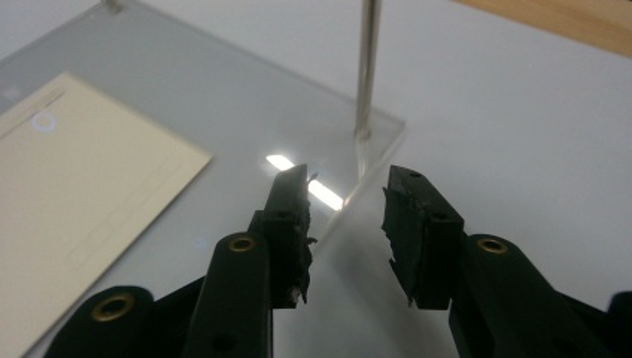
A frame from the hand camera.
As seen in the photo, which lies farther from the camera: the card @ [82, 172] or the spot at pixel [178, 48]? spot at pixel [178, 48]
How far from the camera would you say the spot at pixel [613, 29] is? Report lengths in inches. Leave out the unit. 8.3
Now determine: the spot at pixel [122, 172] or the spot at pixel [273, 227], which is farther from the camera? spot at pixel [122, 172]
